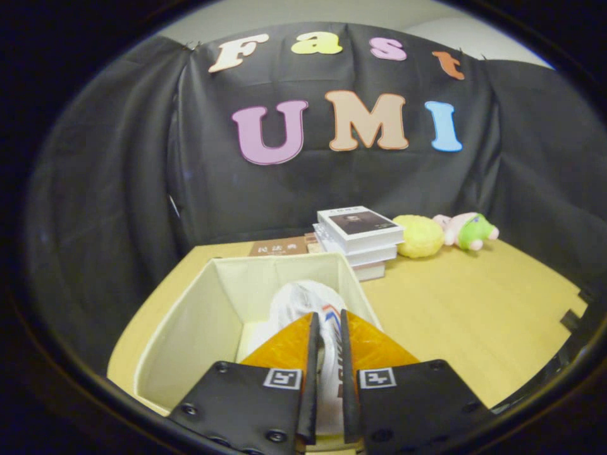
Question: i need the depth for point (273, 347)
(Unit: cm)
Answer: 9.1 centimetres

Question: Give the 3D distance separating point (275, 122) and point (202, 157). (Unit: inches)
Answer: 12.8 inches

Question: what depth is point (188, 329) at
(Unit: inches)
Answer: 6.9 inches

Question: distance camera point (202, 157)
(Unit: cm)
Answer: 71.1 centimetres

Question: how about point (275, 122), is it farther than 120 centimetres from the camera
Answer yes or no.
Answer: no

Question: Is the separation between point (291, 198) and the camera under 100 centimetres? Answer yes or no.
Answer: yes

